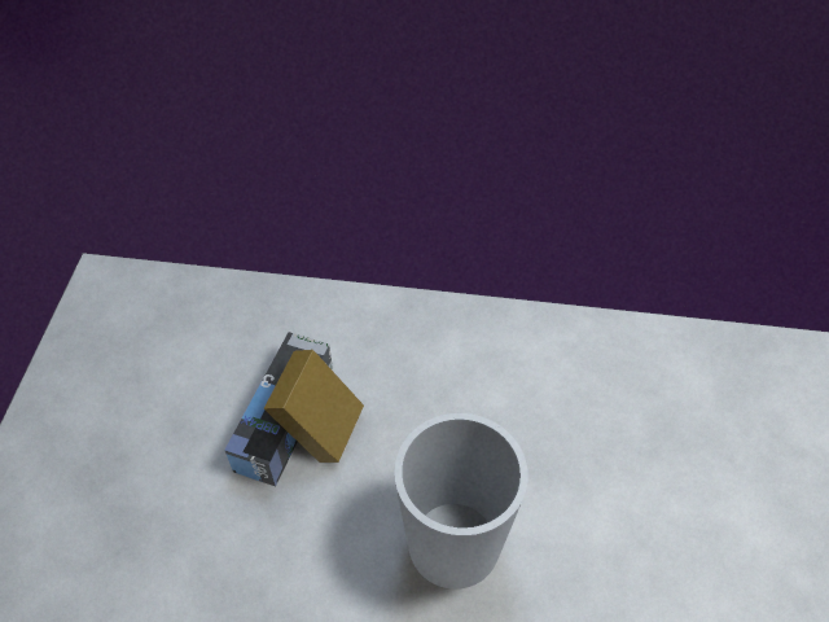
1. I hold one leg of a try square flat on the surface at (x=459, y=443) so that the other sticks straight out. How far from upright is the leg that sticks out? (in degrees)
86
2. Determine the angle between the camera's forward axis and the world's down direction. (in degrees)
37
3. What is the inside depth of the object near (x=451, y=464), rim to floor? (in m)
0.120
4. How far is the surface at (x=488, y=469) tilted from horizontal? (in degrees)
86
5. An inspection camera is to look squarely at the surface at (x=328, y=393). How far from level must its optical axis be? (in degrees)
32
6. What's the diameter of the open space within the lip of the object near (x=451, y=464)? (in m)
0.077
